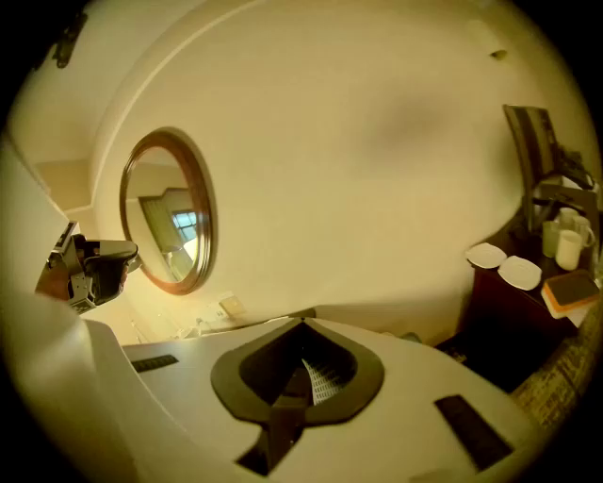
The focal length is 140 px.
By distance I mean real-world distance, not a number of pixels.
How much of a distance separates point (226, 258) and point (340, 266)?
400mm

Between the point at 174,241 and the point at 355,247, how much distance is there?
73.0cm

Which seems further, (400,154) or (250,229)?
(250,229)

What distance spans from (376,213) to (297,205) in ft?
0.72

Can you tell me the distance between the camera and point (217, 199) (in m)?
0.43

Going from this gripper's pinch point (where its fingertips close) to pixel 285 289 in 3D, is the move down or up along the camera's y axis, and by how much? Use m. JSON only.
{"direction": "down", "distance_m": 0.101}

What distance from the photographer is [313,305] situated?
18.49 inches

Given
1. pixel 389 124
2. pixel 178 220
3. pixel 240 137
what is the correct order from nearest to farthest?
1. pixel 389 124
2. pixel 240 137
3. pixel 178 220

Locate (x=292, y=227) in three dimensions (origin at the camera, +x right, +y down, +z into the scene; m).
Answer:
(-0.031, -0.047, 0.408)

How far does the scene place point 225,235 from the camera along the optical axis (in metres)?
0.46

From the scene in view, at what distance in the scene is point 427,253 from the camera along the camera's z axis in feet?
1.17

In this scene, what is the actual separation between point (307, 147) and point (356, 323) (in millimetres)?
588

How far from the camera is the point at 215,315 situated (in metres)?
0.59

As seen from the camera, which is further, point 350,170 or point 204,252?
point 204,252

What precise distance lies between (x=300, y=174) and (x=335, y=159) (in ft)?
0.34

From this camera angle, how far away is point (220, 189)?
0.41 meters

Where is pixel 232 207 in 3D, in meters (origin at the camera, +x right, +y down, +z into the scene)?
(-0.229, -0.120, 0.424)

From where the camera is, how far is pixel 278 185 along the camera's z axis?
38.1cm

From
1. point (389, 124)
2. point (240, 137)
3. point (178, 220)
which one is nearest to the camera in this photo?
point (389, 124)

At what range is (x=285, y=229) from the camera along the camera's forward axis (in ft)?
1.36

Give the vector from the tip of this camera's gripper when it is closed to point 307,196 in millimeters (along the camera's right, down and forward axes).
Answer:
(19, -183, 270)

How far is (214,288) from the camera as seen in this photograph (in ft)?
1.78

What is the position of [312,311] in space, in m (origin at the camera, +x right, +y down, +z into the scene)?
(0.033, 0.240, 0.477)

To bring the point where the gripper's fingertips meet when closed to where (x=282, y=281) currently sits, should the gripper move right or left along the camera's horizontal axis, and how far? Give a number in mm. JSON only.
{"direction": "left", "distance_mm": 63}

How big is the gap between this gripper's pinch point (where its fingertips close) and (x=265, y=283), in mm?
405

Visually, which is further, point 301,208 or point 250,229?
point 250,229

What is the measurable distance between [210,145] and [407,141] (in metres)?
0.61
